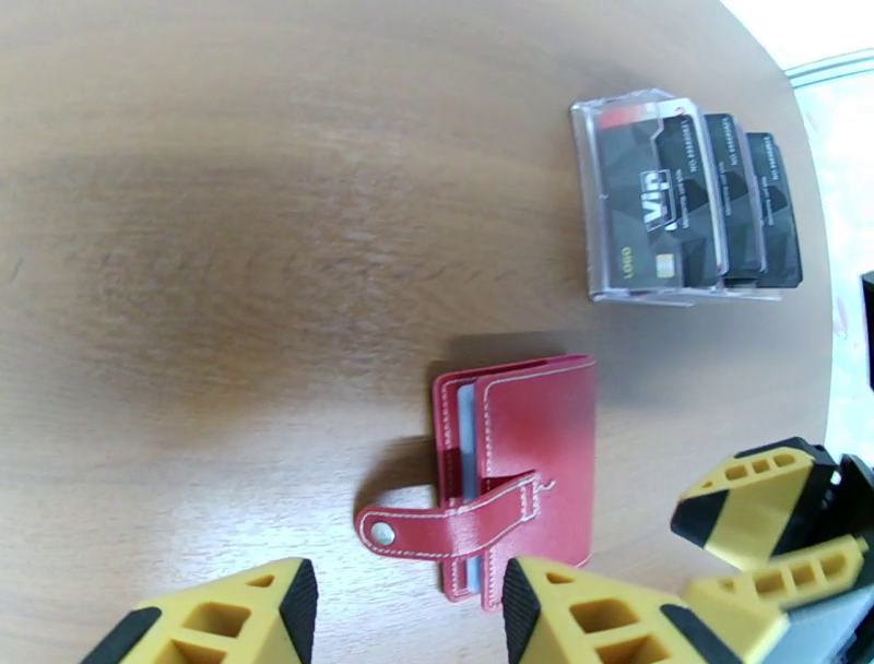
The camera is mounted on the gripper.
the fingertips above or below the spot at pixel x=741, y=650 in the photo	above
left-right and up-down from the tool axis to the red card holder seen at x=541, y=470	right: 5 cm / down: 4 cm
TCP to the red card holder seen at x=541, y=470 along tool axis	8 cm
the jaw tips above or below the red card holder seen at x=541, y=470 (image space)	below
